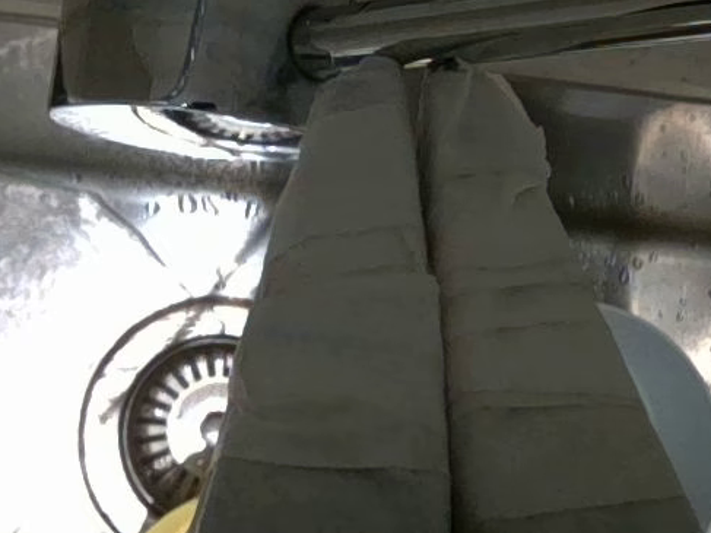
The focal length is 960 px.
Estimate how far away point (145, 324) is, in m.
0.399
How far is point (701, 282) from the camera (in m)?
0.407
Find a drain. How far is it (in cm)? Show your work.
Pixel: (167, 421)
Opposite edges: (149, 508), (191, 338)
Size in the image = sqrt((191 - 149)**2 + (508 - 338)**2) = 175 px
True size ~ 7.0 cm
Depth = focal length * true size / size in the image = 960 * 7.0 / 175 = 38.4 cm
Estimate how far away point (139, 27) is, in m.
0.135
